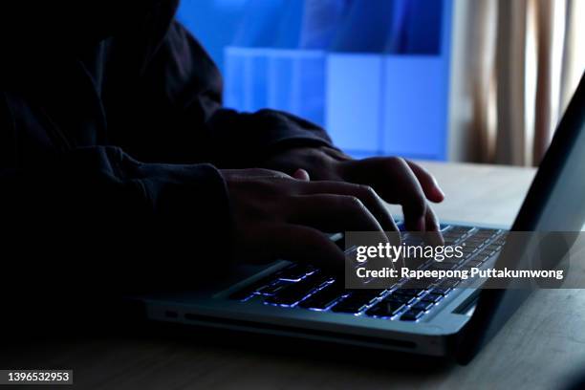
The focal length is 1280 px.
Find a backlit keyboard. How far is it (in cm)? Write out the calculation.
Location: (375, 300)
Edges: (231, 298), (501, 247)
Size in pixels = sqrt((501 - 231)^2 + (298 - 247)^2) = 275 px
True size ≈ 20.5 cm
Depth = focal length * true size / size in pixels = 1280 * 20.5 / 275 = 95.4 cm
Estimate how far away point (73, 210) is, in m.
0.967
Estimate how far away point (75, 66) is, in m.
1.305
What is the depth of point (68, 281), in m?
0.969
